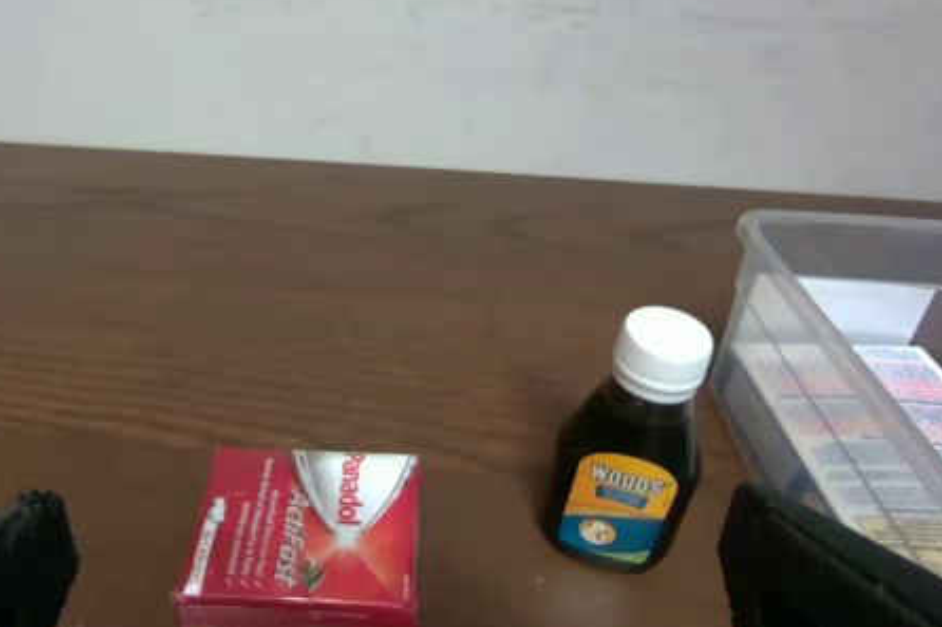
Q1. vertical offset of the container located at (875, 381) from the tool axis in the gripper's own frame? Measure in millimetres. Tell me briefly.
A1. You'd move 72 millimetres down.

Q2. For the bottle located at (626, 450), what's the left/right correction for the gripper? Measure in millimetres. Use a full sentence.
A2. For the fingers to line up with the bottle located at (626, 450), the hand should shift 88 millimetres to the right.

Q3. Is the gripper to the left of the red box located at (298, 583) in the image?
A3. No

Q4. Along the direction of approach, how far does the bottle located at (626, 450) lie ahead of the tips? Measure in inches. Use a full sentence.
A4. The approach depth from the fingertips to the bottle located at (626, 450) is about 4.8 inches.

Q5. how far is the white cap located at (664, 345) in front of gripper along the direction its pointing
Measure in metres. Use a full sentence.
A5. Along the tool axis, the white cap located at (664, 345) sits beyond the tool tip by 0.126 metres.

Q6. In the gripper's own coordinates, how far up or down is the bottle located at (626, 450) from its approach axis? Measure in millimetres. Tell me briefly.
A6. You'd move 90 millimetres down.

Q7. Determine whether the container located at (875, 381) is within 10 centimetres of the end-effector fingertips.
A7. No

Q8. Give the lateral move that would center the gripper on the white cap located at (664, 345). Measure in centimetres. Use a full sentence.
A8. The lateral move that lines the hand up with the white cap located at (664, 345) is 9.5 centimetres to the right.

